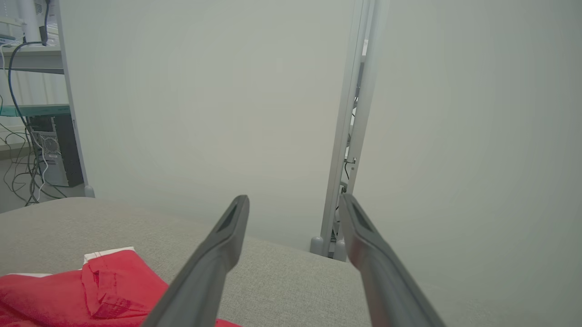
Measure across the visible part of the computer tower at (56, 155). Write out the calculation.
True size ≈ 45.0 cm
Edges: (49, 116), (62, 186)
Size in pixels = √((62 − 49)² + (186 − 116)²) = 71 px
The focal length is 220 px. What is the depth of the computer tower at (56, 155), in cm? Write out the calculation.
Distance from the camera = focal length × true size / size in pixels = 220 × 45.0 / 71 = 139.4 cm
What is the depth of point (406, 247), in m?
0.633
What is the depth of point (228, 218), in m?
0.090
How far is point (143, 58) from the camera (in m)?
0.681
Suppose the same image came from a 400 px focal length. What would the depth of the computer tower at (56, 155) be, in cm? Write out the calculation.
Distance from the camera = focal length × true size / size in pixels = 400 × 45.0 / 71 = 253.5 cm
